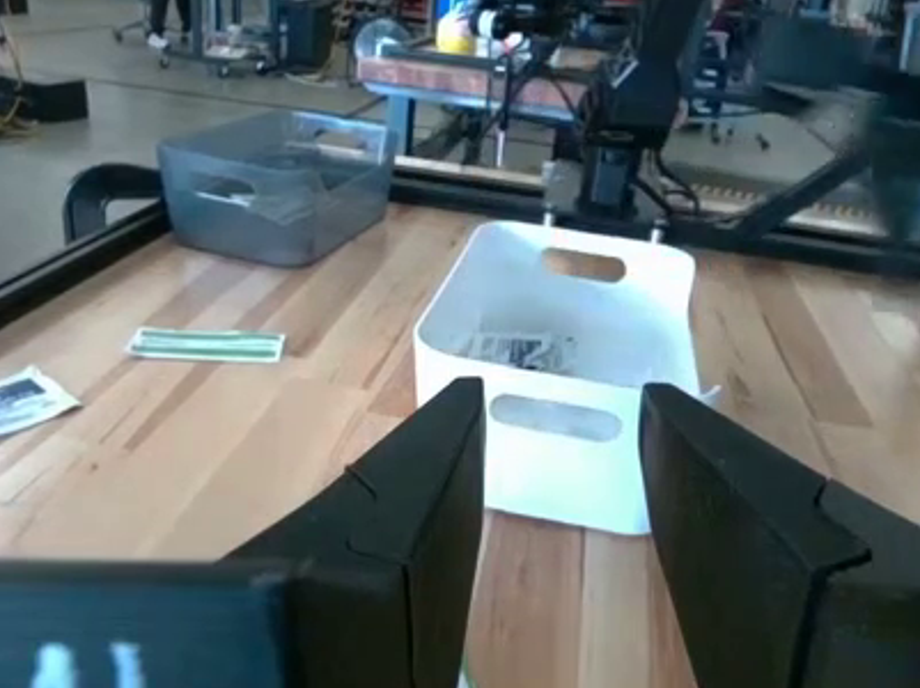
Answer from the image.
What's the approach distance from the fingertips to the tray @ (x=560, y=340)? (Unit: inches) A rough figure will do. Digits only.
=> 14
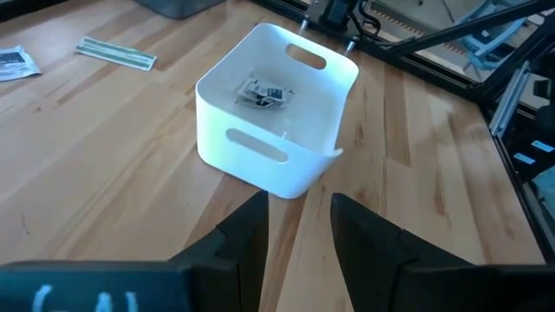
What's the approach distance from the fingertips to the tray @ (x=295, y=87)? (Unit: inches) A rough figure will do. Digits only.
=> 12
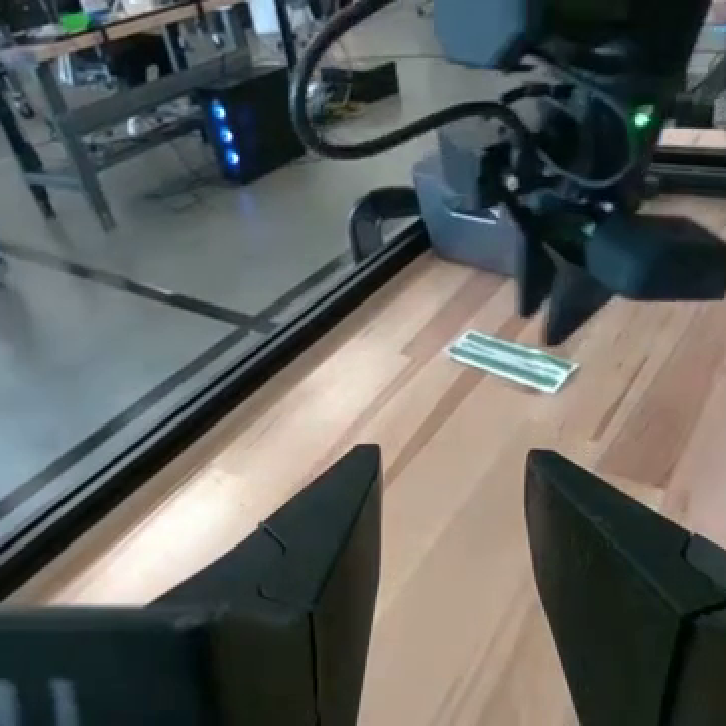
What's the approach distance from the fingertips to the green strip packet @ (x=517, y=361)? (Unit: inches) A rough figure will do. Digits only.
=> 13
